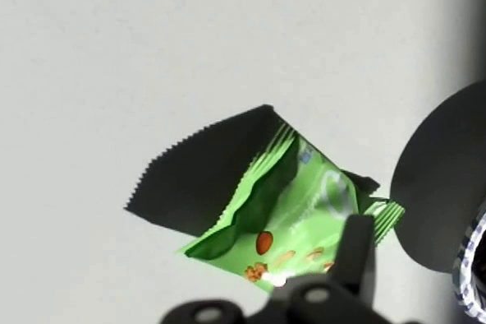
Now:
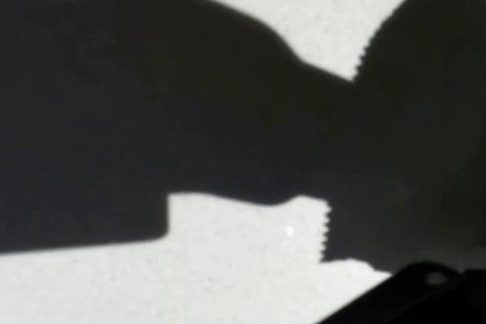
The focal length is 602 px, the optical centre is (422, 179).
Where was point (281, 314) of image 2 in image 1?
[106, 246]
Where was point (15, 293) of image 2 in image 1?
out of view
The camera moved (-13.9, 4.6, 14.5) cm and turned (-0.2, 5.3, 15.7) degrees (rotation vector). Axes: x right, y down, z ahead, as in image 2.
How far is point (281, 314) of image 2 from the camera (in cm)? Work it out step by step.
In image 1: (106, 246)
Lens distortion: small
Corrected for the turn = (106, 246) rotated by (0.2, -5.3, -15.7) degrees = (64, 343)
Disparity in x = 64 - 281 = -217 px
Pixels from centre = 64 - 422 = -358 px
Depth = (focal length · move right - pixels from centre · move ahead) / disparity = (602 · (-13.9) - (-358) · 14.5) / (-217) = (-8367.8 - (-5191)) / (-217) = -3176.8 / (-217) = 14.6 cm
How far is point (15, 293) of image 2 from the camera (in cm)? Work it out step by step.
In image 1: out of view, so can't triangulate
Depth ≈ 10.8 cm
